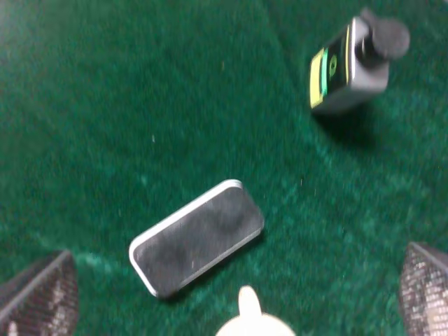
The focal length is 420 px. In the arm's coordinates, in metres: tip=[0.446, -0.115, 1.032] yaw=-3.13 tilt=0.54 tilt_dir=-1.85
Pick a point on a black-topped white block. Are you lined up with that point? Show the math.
Black-topped white block: at (196, 238)
Spot straight below the gripper: (177, 239)
Offset right in the picture: about 0.017 m
Offset up in the picture: about 0.002 m
Picture right, in the arm's axes = (cos(yaw), sin(yaw)) = (cos(-3.13), sin(-3.13)) = (-1.000, -0.012)
Picture up, in the arm's axes = (-sin(yaw), cos(yaw)) = (0.012, -1.000)
Move = offset right * picture right + offset up * picture up = 0.017 * (-1.000, -0.012) + 0.002 * (0.012, -1.000) = (-0.017, -0.002) m
Target = tip + move = (0.446, -0.115) + (-0.017, -0.002) = (0.429, -0.117) m
Distance to move = sqrt((-0.017)^2 + (-0.002)^2) = 0.017 m
Lined up (within 0.02 m)? 0.017 < 0.02, so yes
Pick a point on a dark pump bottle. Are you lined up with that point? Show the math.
Dark pump bottle: at (349, 66)
Spot straight below the gripper: (177, 239)
Offset right in the picture: about 0.146 m
Offset up in the picture: about 0.151 m
Picture right, in the arm's axes = (cos(yaw), sin(yaw)) = (cos(-3.13), sin(-3.13)) = (-1.000, -0.012)
Picture up, in the arm's axes = (-sin(yaw), cos(yaw)) = (0.012, -1.000)
Move = offset right * picture right + offset up * picture up = 0.146 * (-1.000, -0.012) + 0.151 * (0.012, -1.000) = (-0.144, -0.153) m
Target = tip + move = (0.446, -0.115) + (-0.144, -0.153) = (0.302, -0.268) m
Distance to move = sqrt((-0.144)^2 + (-0.153)^2) = 0.210 m
Lined up (within 0.02 m)? 0.210 >= 0.02, so no
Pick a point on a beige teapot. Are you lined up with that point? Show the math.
Beige teapot: at (248, 319)
Spot straight below the gripper: (177, 239)
Offset right in the picture: about 0.062 m
Offset up in the picture: about -0.070 m
Picture right, in the arm's axes = (cos(yaw), sin(yaw)) = (cos(-3.13), sin(-3.13)) = (-1.000, -0.012)
Picture up, in the arm's axes = (-sin(yaw), cos(yaw)) = (0.012, -1.000)
Move = offset right * picture right + offset up * picture up = 0.062 * (-1.000, -0.012) + (-0.070) * (0.012, -1.000) = (-0.063, 0.069) m
Target = tip + move = (0.446, -0.115) + (-0.063, 0.069) = (0.383, -0.046) m
Distance to move = sqrt((-0.063)^2 + 0.069^2) = 0.093 m
Lined up (within 0.02 m)? 0.093 >= 0.02, so no
